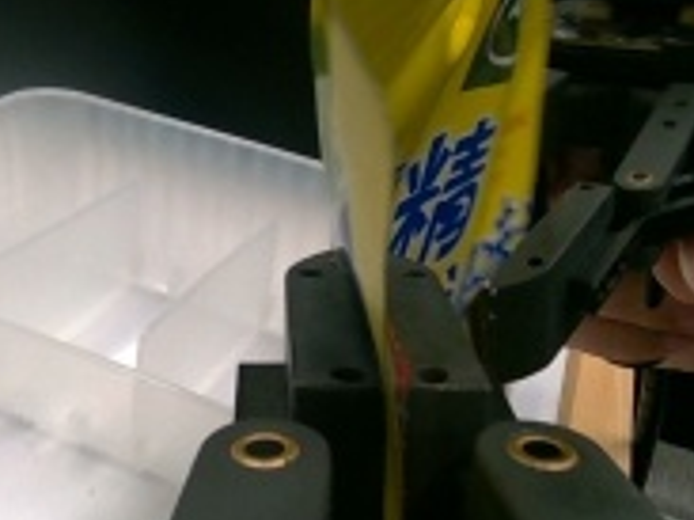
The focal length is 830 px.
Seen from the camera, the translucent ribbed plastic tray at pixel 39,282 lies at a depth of 34.7 cm.
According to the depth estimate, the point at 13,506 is 28.4 cm from the camera.
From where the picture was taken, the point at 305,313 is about 9.4 cm away.
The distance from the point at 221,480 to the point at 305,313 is 3.1 cm.
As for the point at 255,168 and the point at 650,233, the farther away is the point at 255,168.
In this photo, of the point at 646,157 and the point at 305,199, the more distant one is the point at 305,199.
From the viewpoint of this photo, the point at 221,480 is 6.5 cm away.
